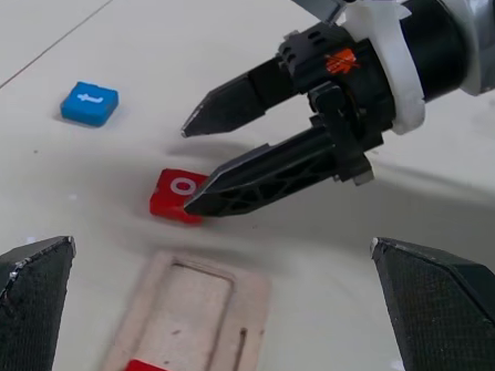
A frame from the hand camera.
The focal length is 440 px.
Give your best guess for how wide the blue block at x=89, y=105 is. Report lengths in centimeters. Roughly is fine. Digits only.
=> 3
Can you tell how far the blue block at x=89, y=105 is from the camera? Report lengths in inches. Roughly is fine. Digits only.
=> 11
